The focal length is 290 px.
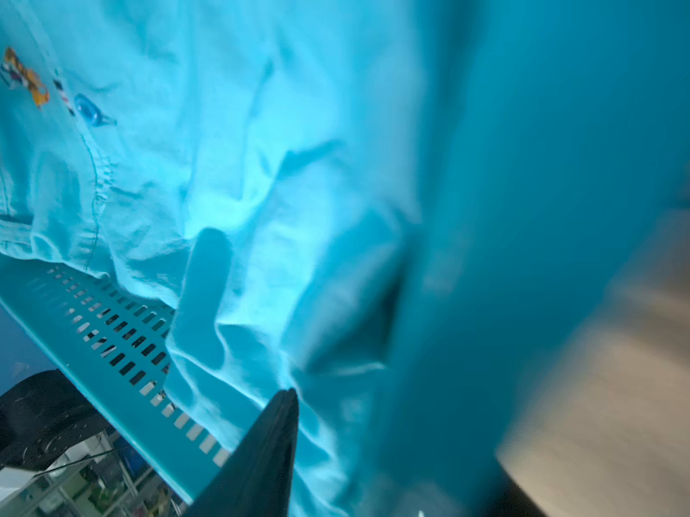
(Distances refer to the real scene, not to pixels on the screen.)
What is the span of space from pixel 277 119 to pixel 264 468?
8.8cm

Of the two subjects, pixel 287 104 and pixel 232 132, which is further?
pixel 232 132

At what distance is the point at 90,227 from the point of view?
206 mm

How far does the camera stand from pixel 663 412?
3.70 inches

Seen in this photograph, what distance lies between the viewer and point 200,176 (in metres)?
0.133

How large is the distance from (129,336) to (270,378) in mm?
146

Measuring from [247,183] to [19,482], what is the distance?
44.1 centimetres

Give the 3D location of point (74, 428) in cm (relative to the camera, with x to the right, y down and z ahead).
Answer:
(-31.8, 18.6, 35.2)

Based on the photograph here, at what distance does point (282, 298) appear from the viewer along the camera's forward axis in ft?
0.342

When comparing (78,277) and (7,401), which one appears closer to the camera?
(78,277)

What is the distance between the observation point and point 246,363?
122 millimetres

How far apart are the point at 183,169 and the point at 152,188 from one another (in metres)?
0.038

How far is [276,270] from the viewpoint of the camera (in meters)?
0.101

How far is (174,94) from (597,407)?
204mm

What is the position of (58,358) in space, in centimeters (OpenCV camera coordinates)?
(-18.7, 6.1, 19.4)

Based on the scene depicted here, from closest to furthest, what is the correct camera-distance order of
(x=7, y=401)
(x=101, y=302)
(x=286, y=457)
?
1. (x=286, y=457)
2. (x=101, y=302)
3. (x=7, y=401)

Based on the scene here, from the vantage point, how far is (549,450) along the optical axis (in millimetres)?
119

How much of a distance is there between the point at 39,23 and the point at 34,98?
5.2 cm

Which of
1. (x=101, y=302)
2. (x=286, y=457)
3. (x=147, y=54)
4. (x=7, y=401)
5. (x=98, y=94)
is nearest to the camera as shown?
(x=286, y=457)

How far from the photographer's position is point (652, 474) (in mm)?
103

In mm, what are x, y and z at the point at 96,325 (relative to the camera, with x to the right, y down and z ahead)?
(-173, 43, 206)

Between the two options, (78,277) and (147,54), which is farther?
(78,277)

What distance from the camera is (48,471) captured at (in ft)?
1.113
